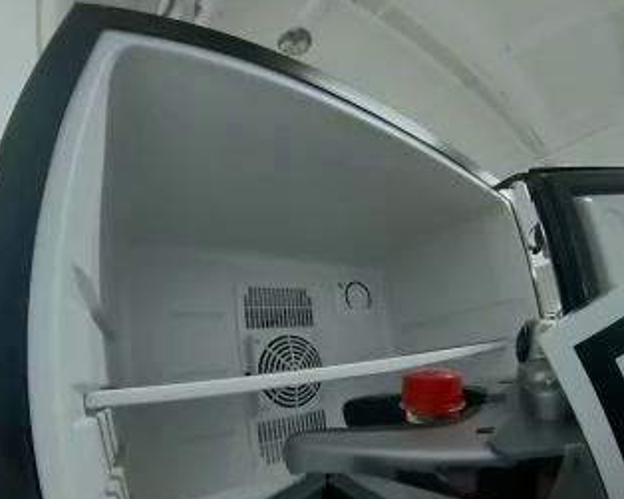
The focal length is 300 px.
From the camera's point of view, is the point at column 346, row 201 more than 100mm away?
yes
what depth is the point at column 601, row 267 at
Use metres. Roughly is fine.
0.24
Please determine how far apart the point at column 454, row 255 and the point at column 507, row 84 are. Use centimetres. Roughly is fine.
335
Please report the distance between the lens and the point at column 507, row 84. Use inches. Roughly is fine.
104
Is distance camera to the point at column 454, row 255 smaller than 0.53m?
yes
